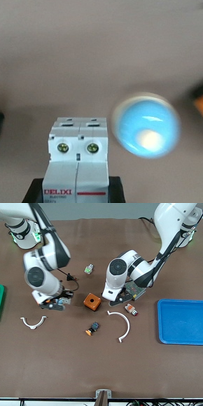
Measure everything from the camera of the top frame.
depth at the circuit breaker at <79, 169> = 0.156 metres
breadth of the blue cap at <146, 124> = 0.074 metres
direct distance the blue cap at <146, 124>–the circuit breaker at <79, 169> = 0.112 metres
